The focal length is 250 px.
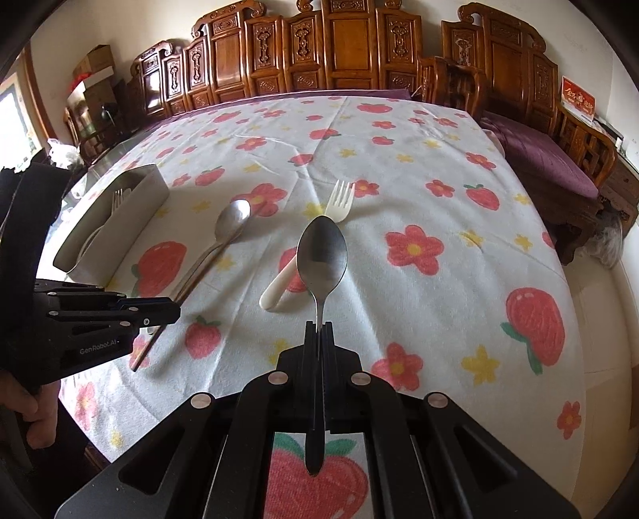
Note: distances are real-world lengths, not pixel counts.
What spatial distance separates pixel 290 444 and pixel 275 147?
15.42 inches

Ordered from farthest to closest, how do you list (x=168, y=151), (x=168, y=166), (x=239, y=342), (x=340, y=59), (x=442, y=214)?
(x=340, y=59) > (x=168, y=151) > (x=168, y=166) > (x=442, y=214) > (x=239, y=342)

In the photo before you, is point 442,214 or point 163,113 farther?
point 163,113

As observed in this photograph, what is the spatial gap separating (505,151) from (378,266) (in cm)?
70.9

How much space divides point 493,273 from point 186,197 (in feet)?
1.262

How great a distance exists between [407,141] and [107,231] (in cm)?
44.8

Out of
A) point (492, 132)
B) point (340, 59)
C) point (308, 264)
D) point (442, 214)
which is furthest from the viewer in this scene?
point (340, 59)

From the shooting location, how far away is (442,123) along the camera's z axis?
394 mm

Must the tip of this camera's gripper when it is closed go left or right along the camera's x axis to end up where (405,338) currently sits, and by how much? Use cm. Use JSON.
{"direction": "right", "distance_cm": 6.1}

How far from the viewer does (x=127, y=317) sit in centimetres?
11.9

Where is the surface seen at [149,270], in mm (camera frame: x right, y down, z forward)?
(-188, 2, 229)

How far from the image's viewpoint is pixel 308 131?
1.267 ft

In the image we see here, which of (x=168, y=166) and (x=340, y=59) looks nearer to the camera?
(x=168, y=166)

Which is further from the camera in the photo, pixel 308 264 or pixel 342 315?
pixel 342 315

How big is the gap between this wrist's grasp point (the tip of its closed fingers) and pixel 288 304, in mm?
66

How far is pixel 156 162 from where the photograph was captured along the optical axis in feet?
1.393

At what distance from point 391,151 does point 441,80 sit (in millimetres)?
448

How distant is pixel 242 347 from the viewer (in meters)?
0.171

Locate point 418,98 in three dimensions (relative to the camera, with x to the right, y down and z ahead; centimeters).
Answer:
(42.9, -73.0, 79.6)

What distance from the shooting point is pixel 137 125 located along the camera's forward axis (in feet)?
4.350

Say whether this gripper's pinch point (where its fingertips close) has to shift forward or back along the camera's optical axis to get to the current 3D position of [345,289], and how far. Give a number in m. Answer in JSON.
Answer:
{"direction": "forward", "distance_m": 0.063}

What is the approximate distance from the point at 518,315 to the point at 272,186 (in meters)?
0.299

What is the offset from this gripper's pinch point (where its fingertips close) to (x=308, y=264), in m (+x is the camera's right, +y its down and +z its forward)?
(-0.007, -0.040, 0.011)

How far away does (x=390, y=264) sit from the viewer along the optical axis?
202 mm

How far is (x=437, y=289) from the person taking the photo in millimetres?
183

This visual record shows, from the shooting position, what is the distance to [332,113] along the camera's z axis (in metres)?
0.442

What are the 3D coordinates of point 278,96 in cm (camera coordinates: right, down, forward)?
(-19.7, -87.4, 100.5)
